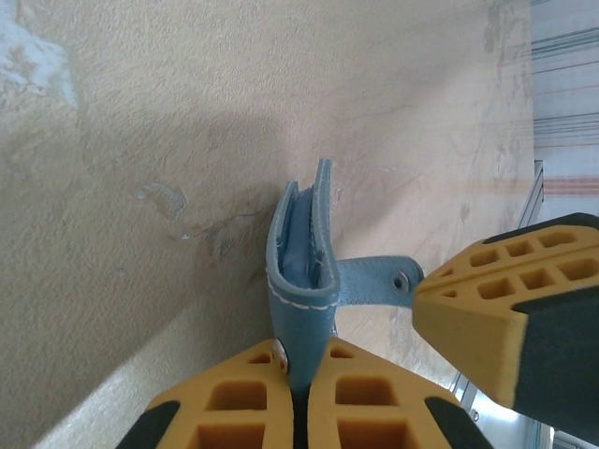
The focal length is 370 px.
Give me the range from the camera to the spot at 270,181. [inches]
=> About 5 in
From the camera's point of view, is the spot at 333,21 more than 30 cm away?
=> No
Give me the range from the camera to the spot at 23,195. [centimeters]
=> About 8 cm
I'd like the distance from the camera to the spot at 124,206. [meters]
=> About 0.10 m
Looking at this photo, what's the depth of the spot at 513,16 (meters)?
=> About 0.40 m
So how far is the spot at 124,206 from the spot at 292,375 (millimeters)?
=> About 61 mm
